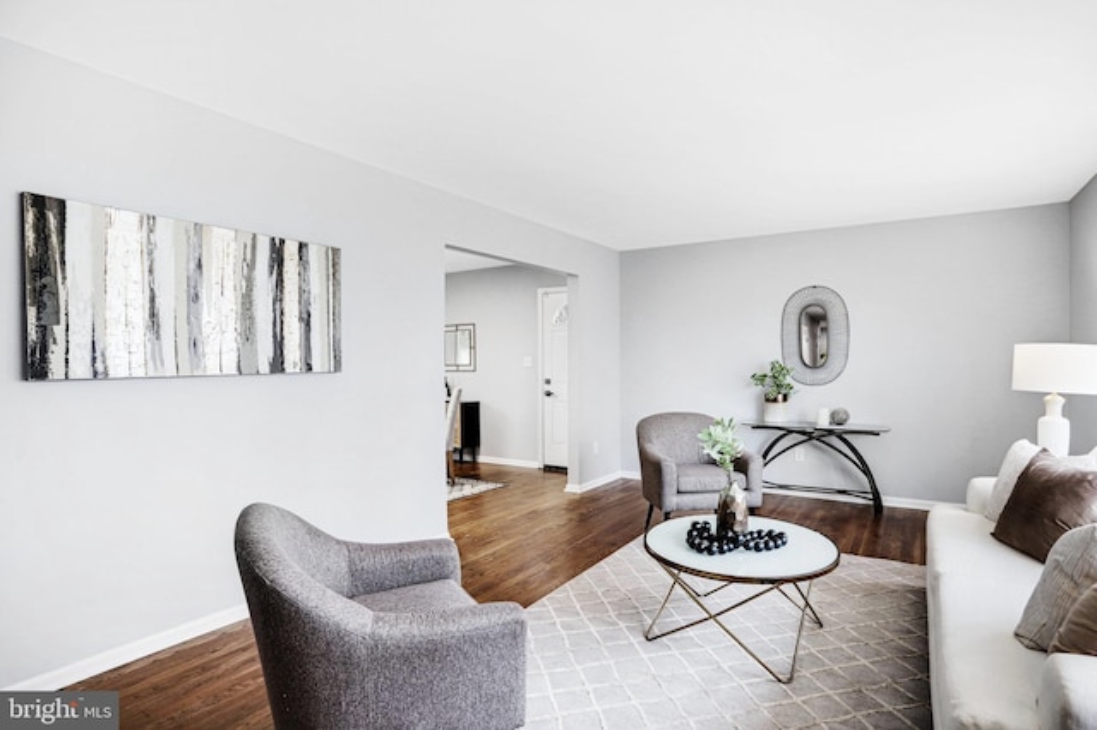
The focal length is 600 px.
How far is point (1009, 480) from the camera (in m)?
2.84
